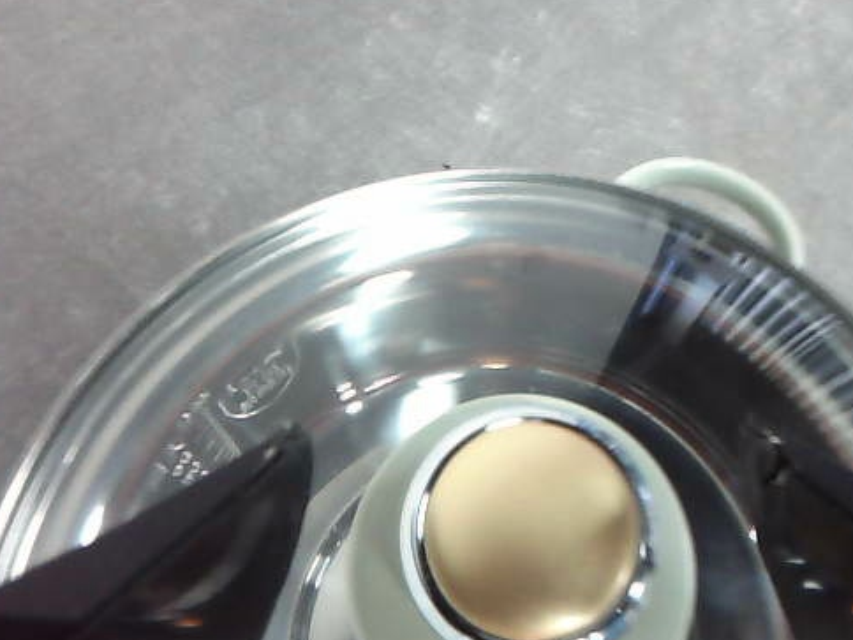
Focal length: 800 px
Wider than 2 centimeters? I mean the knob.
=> Yes
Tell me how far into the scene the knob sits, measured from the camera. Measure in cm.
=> 14
